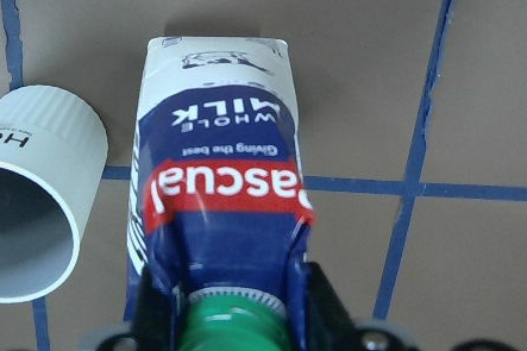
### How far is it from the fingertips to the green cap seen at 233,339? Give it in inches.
The green cap seen at 233,339 sits 1.0 inches from the gripper's fingertips.

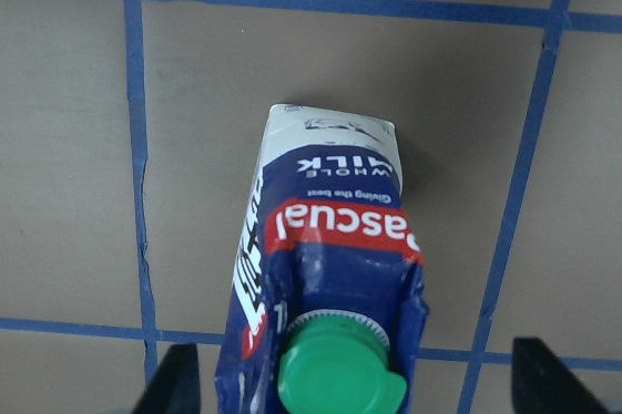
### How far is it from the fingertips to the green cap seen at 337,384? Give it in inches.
The green cap seen at 337,384 sits 0.9 inches from the gripper's fingertips.

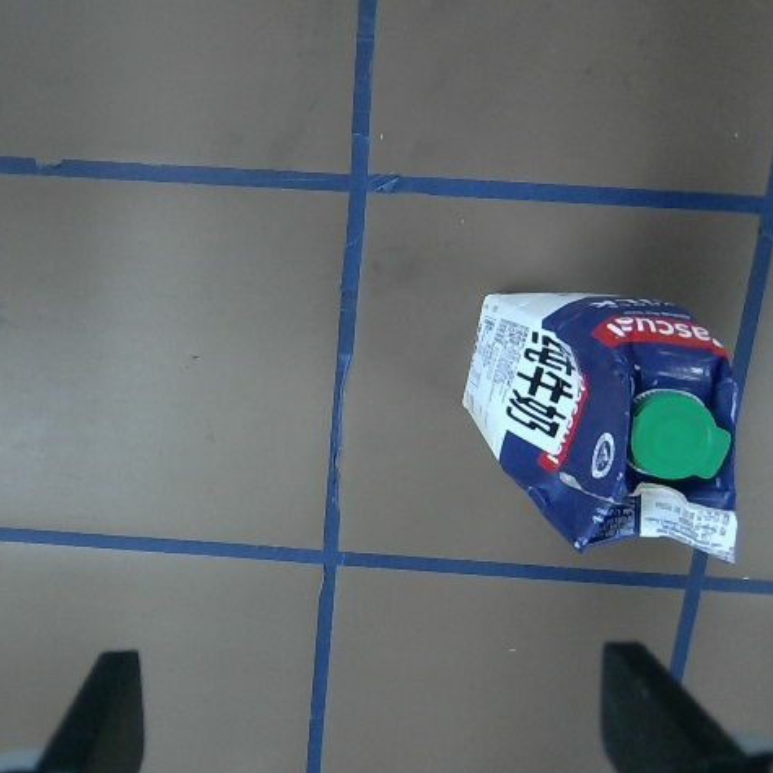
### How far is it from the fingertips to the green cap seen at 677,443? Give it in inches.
The green cap seen at 677,443 sits 6.5 inches from the gripper's fingertips.

